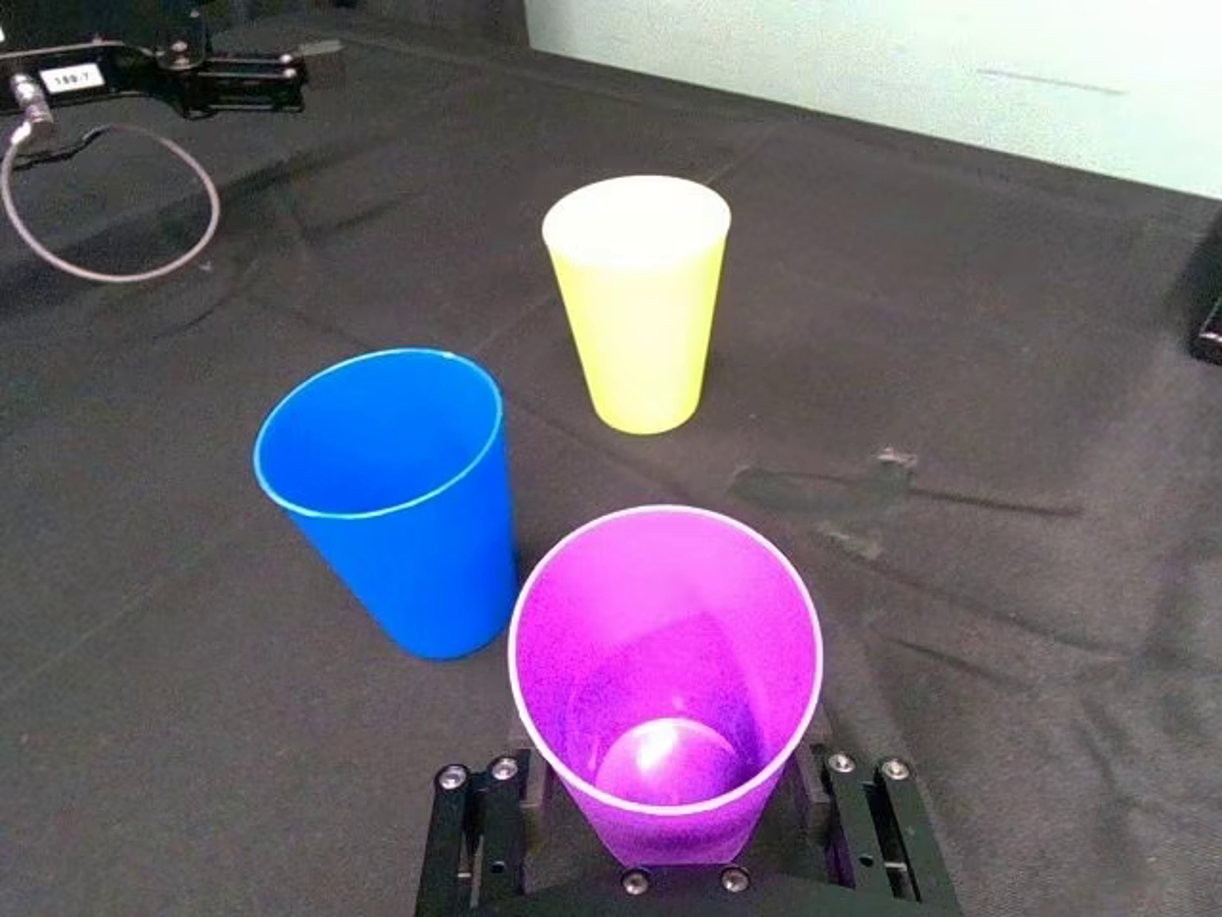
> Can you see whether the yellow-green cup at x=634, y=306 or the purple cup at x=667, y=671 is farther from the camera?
The yellow-green cup.
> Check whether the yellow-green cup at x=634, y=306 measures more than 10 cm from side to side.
No.
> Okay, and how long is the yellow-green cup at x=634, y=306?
9.4 cm.
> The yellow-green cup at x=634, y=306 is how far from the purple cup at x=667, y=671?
12.1 cm.
